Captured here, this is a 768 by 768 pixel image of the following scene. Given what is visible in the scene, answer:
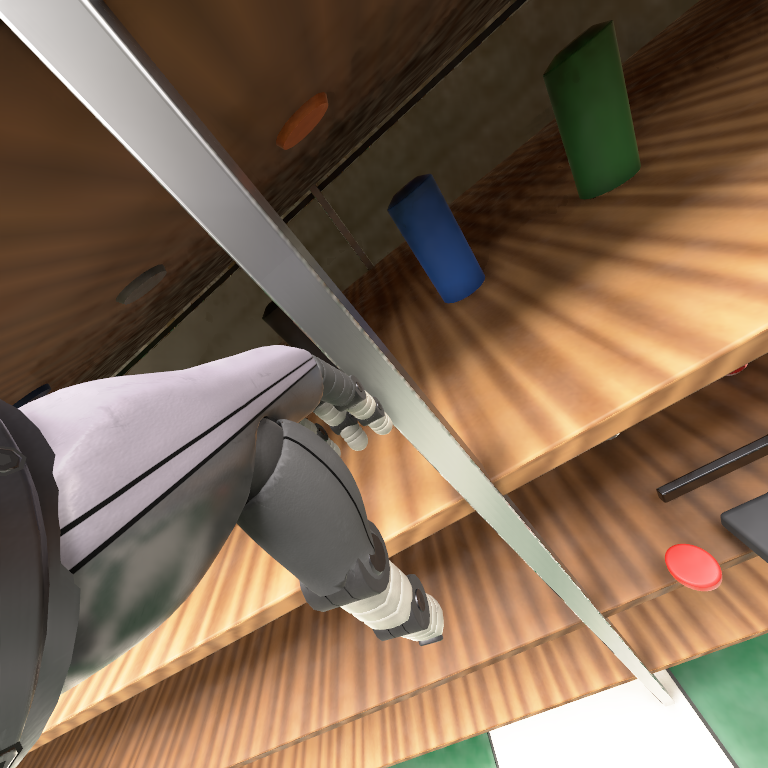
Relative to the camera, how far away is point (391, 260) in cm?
117.9

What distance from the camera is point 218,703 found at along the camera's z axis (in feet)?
2.519

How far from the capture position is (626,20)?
4.679 ft

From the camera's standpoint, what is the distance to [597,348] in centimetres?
30.6

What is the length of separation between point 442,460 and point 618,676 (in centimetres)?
88.2

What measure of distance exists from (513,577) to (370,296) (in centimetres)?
83.6

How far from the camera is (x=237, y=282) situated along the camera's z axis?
5.905ft

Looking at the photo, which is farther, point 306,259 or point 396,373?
point 396,373

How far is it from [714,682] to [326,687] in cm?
105.4

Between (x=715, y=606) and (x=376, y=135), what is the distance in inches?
64.92

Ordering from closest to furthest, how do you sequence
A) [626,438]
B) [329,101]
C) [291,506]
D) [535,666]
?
1. [291,506]
2. [329,101]
3. [626,438]
4. [535,666]

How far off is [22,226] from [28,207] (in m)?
0.020

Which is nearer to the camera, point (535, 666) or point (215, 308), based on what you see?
point (535, 666)

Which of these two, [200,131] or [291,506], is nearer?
[291,506]

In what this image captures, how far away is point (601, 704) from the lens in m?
0.909

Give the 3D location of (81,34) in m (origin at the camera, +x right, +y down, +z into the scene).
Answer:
(-0.114, -0.131, 0.113)

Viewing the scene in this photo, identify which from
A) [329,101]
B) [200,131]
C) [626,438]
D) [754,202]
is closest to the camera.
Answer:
[200,131]

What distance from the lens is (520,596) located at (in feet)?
1.769

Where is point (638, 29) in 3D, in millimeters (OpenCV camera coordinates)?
(1225, -1707, 1447)

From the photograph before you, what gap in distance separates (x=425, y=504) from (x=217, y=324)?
79.08 inches

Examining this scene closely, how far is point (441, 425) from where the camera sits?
23.1 centimetres

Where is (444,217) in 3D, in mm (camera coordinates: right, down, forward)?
(100, -275, 497)

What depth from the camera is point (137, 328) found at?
2.893 ft
